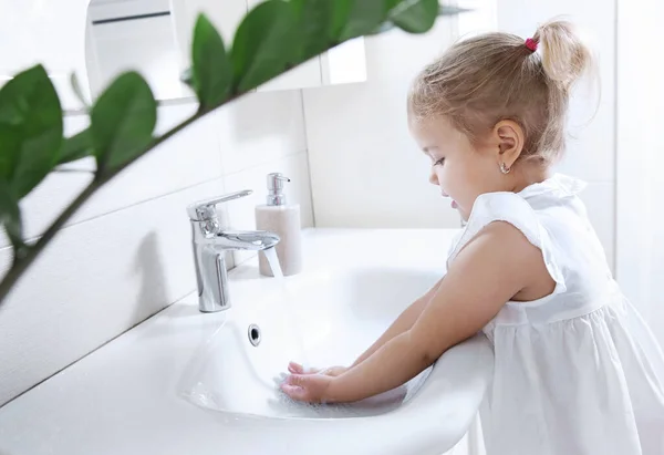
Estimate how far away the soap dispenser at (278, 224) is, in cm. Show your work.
Endpoints: (277, 172), (284, 275)
Real span ≈ 16.7 cm
Apparent span = √((284 - 277)² + (275 - 172)²) = 103 px
Focal length ≈ 630 px
Distance from the camera = focal length × real span / apparent span = 630 × 16.7 / 103 = 102.1 cm
